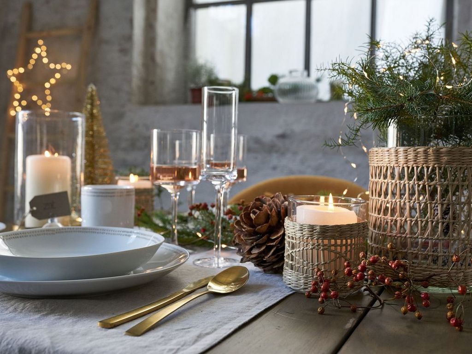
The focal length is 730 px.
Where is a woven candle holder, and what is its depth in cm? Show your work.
Position in the image: (321, 249)
Edge pixels: (283, 269), (367, 225)
Apparent span = sqrt((367 - 283)^2 + (269 - 225)^2) = 95 px
Physical span: about 10.8 cm
Distance from the camera = focal length * physical span / apparent span = 730 * 10.8 / 95 = 83.0 cm
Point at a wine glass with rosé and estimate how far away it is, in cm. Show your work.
Position in the image: (174, 164)
Edge pixels: (174, 244), (175, 130)
Apparent span = sqrt((175 - 174)^2 + (244 - 130)^2) = 114 px
Physical span: about 16.3 cm
Distance from the camera = focal length * physical span / apparent span = 730 * 16.3 / 114 = 104.4 cm
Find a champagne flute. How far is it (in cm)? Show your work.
Position in the image: (219, 157)
Edge pixels: (216, 268), (219, 86)
Apparent span = sqrt((219 - 216)^2 + (268 - 86)^2) = 182 px
Physical span: about 23.8 cm
Distance from the camera = focal length * physical span / apparent span = 730 * 23.8 / 182 = 95.5 cm
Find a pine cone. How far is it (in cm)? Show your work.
Position in the image: (262, 233)
Edge pixels: (260, 268), (266, 197)
Apparent span = sqrt((266 - 260)^2 + (268 - 197)^2) = 71 px
Physical span: about 8.9 cm
Distance from the camera = focal length * physical span / apparent span = 730 * 8.9 / 71 = 91.5 cm
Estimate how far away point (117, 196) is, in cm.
105.6
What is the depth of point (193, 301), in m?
0.799
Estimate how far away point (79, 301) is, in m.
0.777
